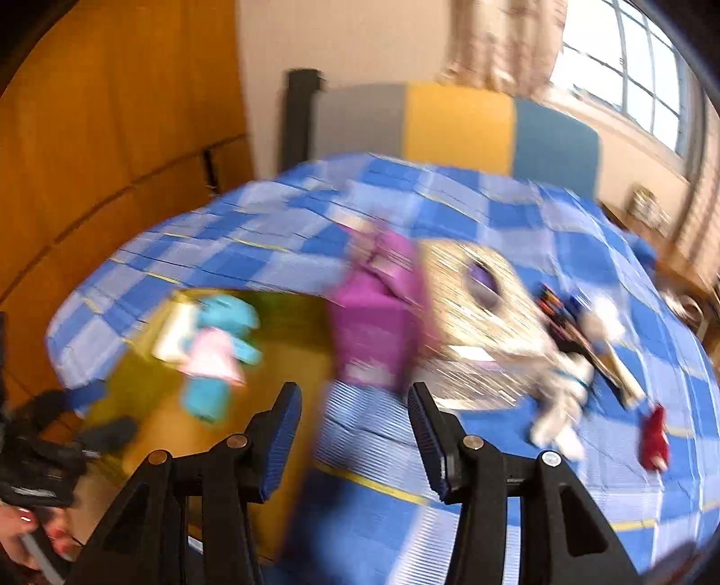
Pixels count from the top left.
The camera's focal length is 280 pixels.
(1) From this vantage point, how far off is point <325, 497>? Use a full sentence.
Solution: The depth of point <325, 497> is 20.1 cm.
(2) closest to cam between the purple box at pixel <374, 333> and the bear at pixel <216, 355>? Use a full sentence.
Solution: In this photo, of the purple box at pixel <374, 333> and the bear at pixel <216, 355>, the one closer to the camera is the purple box.
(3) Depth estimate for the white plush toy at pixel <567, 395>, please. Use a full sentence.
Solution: In this image, the depth of the white plush toy at pixel <567, 395> is roughly 22.1 cm.
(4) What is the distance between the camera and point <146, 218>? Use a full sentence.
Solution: The camera is separated from point <146, 218> by 79.1 cm.
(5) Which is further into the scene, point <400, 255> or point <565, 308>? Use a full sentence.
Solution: Of point <400, 255> and point <565, 308>, the one sitting further away is point <565, 308>.
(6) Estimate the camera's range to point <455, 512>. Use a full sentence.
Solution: The photo places point <455, 512> at a depth of 18.1 cm.
